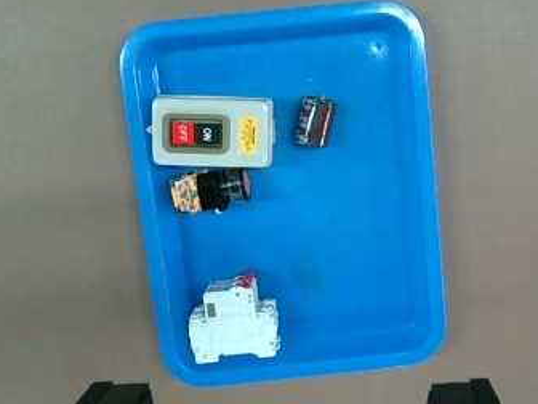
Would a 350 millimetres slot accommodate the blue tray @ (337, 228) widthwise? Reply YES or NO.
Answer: YES
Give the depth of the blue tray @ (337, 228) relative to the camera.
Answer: 58 centimetres
